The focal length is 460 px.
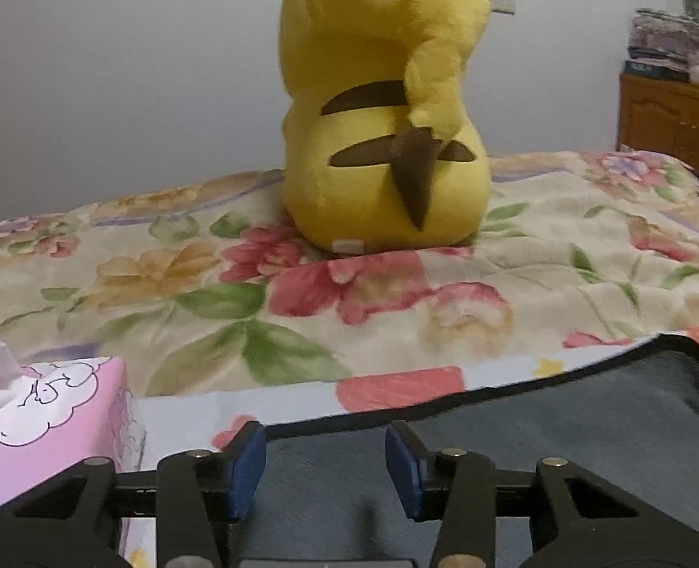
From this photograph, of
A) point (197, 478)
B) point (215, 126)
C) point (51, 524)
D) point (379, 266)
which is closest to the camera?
point (51, 524)

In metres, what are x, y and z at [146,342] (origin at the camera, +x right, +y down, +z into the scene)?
(-0.167, 0.046, 0.352)

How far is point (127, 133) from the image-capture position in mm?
1289

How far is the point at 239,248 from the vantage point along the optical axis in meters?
0.507

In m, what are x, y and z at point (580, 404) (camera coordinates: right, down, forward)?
(0.132, 0.065, 0.231)

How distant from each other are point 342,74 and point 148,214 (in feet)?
1.180

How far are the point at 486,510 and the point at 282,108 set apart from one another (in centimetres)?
143.8

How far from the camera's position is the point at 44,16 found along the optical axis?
1.033m

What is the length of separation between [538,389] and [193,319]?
0.278 meters

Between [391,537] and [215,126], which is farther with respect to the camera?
[215,126]

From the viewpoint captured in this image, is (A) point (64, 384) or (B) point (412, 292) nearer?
(A) point (64, 384)

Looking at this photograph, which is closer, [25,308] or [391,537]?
[391,537]

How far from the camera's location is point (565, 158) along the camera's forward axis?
80.5 cm

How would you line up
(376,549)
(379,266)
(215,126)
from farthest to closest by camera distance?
(215,126), (379,266), (376,549)

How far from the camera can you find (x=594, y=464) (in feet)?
0.628

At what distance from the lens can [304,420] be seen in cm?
23.8

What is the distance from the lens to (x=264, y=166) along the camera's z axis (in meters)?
1.431

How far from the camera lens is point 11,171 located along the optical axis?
1229 millimetres

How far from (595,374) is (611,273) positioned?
234 mm

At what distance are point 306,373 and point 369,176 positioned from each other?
0.209 m

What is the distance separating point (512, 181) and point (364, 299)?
430 millimetres

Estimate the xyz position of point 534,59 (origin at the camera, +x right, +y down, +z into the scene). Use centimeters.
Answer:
(67.1, -82.5, 143.5)

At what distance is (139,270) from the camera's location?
1.562 ft
